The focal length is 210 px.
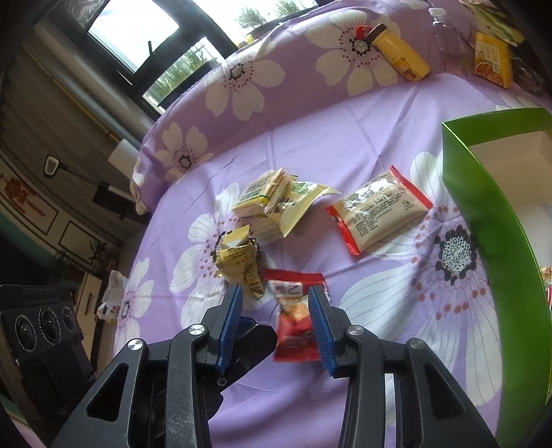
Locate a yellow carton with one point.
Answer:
(491, 58)

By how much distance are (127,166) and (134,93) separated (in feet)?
1.738

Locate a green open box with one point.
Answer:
(493, 213)

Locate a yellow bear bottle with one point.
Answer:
[400, 57]

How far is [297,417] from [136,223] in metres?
2.094

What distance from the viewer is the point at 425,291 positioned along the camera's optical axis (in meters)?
0.136

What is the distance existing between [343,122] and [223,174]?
10.14 inches

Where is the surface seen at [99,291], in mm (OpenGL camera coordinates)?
(-1705, -544, -1497)

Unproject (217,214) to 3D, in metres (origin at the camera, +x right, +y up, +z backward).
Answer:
(-0.099, 0.036, -0.356)

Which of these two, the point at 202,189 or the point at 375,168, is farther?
the point at 202,189

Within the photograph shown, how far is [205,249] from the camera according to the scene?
1.073 feet

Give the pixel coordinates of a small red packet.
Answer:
[294, 321]

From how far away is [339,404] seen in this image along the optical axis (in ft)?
0.402

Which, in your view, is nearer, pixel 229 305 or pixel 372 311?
pixel 229 305

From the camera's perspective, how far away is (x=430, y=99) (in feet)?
0.729

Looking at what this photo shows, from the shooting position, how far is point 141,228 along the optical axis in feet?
5.735

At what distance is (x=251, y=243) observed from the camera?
0.731 feet

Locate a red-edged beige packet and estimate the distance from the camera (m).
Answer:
(377, 210), 0.186 m

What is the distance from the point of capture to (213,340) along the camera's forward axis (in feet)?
0.244

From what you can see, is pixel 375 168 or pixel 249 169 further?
pixel 249 169

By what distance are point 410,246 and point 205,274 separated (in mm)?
262

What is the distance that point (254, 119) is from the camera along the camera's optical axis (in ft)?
1.561

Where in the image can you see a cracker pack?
[266, 193]
